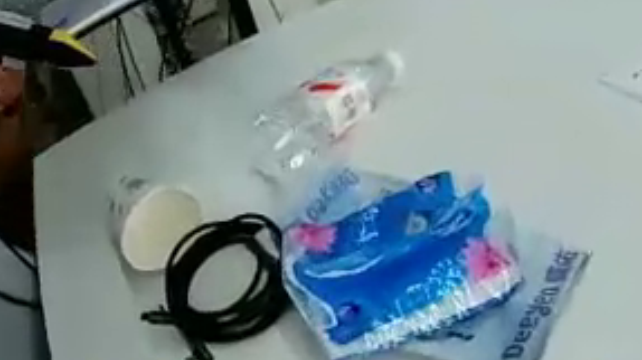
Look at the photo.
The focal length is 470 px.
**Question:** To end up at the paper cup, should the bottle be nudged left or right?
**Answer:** Left

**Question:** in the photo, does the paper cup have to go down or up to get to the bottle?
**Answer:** Up

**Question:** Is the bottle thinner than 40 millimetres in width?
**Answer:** No

